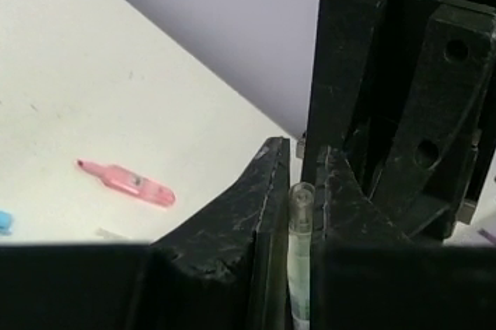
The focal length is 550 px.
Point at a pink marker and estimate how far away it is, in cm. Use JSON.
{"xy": [118, 178], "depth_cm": 63.4}
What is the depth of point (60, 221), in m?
0.57
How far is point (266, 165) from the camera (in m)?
0.12
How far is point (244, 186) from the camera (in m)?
0.11
